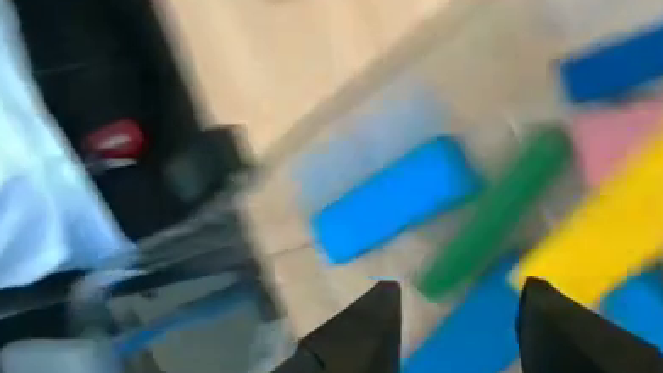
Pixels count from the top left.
> Tell me how long the green bar is, end to end. Round it.
approx. 8cm
> Estimate the camera's range to the cyan block at (428, 183). Round it.
approx. 21cm
> Where along the depth axis is the green bar, counting from the camera? Round it.
approx. 20cm
> Test: the green bar width greater than 4cm?
no
